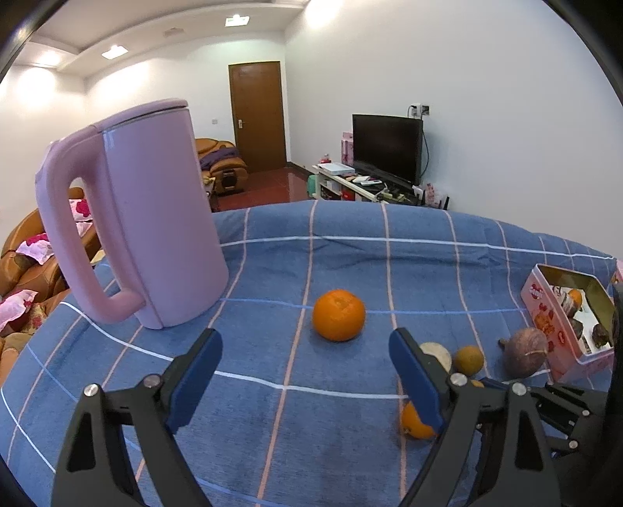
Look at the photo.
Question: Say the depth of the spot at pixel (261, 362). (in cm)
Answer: 18

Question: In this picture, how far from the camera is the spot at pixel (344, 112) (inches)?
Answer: 81

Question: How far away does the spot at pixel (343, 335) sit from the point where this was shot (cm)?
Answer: 19

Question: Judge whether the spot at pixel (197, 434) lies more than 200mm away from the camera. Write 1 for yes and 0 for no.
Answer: 0

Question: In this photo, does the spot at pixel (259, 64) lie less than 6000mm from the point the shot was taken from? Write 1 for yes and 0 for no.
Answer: 1

